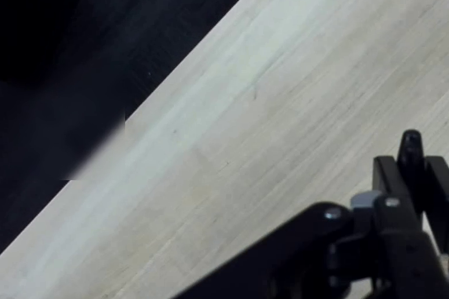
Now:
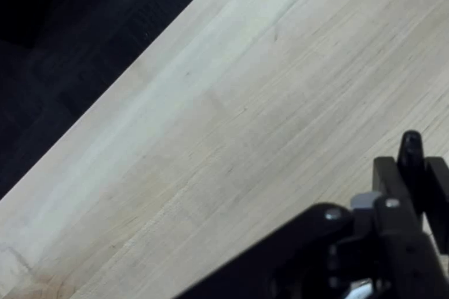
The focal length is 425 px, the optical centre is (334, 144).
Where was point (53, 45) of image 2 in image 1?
[60, 86]
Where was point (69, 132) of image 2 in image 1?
[66, 187]
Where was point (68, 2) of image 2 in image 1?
[74, 45]
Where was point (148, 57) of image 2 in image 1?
[138, 116]
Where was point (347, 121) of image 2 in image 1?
[322, 173]
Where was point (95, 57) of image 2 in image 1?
[100, 96]
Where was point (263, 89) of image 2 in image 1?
[244, 144]
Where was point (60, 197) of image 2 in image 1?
[57, 249]
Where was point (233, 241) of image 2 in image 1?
hidden
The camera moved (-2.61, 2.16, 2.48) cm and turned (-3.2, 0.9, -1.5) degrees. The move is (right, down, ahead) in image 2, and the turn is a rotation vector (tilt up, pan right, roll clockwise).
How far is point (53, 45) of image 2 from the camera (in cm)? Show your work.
Match in image 1: (60, 86)
Lens distortion: small
Corrected for the turn = (60, 86) rotated by (3.2, -0.9, 1.5) degrees = (50, 53)
Parallax in y = 53 - 45 = 8 px, too small to triangulate
Depth ≈ 135.1 cm
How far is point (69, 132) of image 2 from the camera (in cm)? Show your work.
Match in image 1: (66, 187)
Lens distortion: small
Corrected for the turn = (66, 187) rotated by (3.2, -0.9, 1.5) degrees = (57, 156)
Parallax in y = 156 - 132 = 24 px
Pixels from centre = 156 - 144 = 12 px
Depth = (focal length * move down - pixels from centre * move ahead) / parallax = (425 * 2.16 - 12 * 2.48) / 24 = (918 - 29.76) / 24 = 888.24 / 24 = 37.0 cm
